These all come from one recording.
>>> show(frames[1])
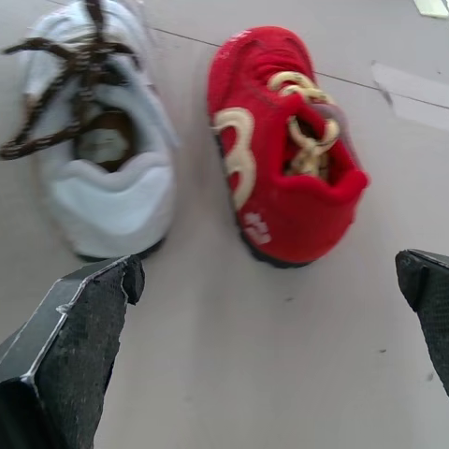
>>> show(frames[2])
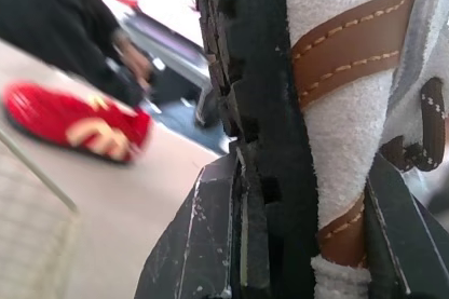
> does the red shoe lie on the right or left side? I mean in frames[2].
left
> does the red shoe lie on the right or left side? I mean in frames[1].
right
